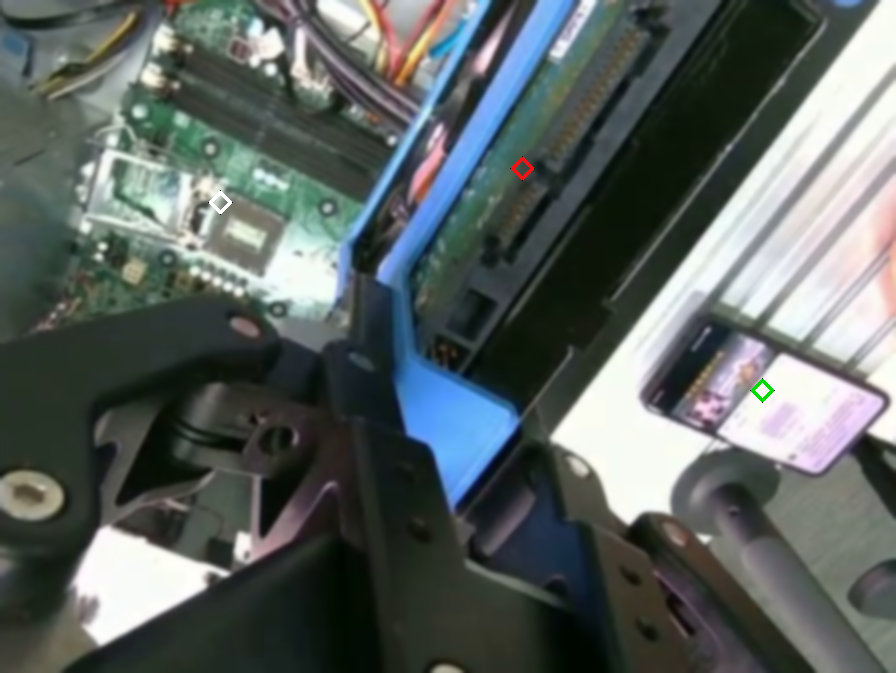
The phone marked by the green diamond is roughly 8 cm across.
